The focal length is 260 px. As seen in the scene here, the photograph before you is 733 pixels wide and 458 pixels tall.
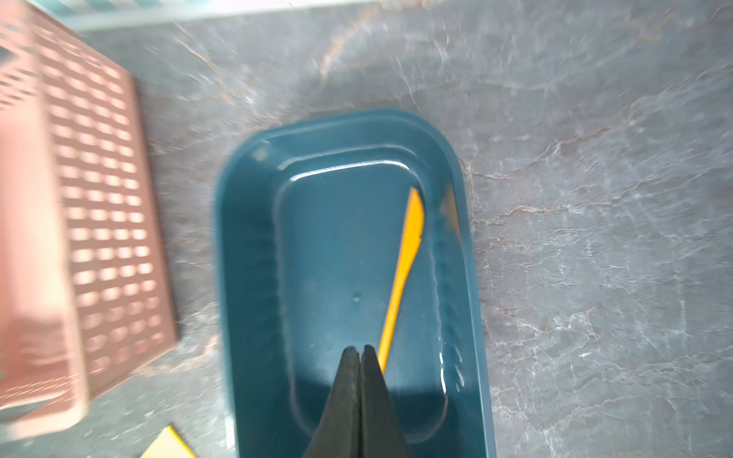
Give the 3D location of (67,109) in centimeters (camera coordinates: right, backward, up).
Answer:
(-22.4, -19.5, 7.8)

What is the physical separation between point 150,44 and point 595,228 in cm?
44.4

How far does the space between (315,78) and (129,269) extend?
22.4 centimetres

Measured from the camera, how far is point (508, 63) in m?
0.212

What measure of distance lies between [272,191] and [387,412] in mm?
187

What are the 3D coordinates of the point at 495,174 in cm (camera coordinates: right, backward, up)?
(11.2, -21.1, 3.5)

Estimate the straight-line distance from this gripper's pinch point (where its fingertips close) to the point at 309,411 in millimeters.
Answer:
174

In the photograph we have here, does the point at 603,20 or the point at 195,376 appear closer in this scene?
the point at 603,20

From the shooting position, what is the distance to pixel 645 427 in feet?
0.623

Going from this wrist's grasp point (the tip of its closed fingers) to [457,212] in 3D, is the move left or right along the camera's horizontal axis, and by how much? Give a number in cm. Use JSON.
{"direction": "right", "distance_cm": 5.8}

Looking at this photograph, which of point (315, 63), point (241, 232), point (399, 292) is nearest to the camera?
point (241, 232)

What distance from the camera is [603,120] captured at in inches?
7.88

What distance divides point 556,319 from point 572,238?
0.061m

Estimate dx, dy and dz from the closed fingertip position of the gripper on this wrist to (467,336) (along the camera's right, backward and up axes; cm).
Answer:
(6.7, -6.4, -1.7)

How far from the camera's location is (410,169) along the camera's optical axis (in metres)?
0.215

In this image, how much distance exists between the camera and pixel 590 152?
7.91 inches

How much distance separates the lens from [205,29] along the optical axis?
0.258 meters

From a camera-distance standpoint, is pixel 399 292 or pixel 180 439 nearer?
pixel 399 292

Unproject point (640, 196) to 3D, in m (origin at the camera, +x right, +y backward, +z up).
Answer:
(0.214, -0.195, 0.016)

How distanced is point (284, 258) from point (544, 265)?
21.6 cm

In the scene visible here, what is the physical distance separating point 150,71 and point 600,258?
0.443 m

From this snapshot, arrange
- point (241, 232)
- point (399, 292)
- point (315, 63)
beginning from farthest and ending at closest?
point (315, 63) → point (399, 292) → point (241, 232)

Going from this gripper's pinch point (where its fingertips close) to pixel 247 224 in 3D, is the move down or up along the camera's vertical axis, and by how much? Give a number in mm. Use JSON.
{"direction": "up", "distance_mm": 47}

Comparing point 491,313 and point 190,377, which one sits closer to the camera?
point 491,313

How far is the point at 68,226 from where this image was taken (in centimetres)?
18.0

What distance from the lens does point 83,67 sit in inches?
8.52

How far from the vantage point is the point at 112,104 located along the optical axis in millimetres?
235
